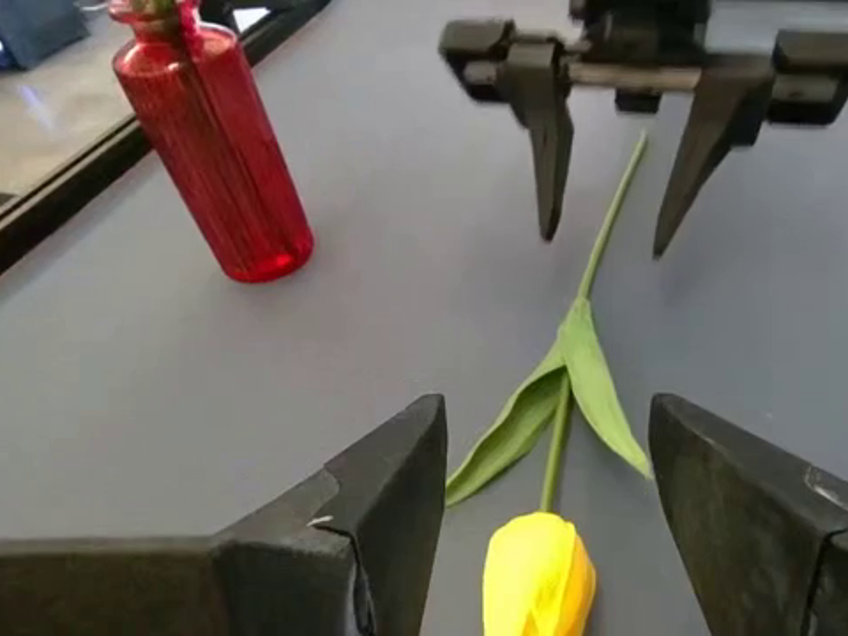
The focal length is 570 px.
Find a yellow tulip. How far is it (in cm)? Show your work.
Pixel: (537, 582)
Edges: (484, 574), (594, 574)
Apparent span = 594 - 484 = 110 px
Physical span ≈ 3.4 cm
Distance = focal length · physical span / apparent span = 570 · 3.4 / 110 = 17.6 cm
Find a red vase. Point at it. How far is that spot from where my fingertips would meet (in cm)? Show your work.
Where the fingertips would meet: pixel (548, 423), depth ≈ 11.0 cm
Red vase: pixel (181, 68), depth ≈ 23.3 cm
Forward = object depth - fingertip depth = 23.3 - 11.0 = 12.3 cm
Right of the fingertips ≈ -14.0 cm
Down from the fingertips ≈ -12.4 cm
Straight-line distance = √(forward² + right² + down²) = √(12.3² + (-14.0)² + (-12.4)²) = 22.4 cm
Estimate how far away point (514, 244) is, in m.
0.314
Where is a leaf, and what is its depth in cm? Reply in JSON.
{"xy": [592, 387], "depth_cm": 23.6}
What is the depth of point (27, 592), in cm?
3.6
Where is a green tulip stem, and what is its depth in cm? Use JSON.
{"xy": [562, 416], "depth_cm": 23.5}
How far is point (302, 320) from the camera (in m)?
0.285
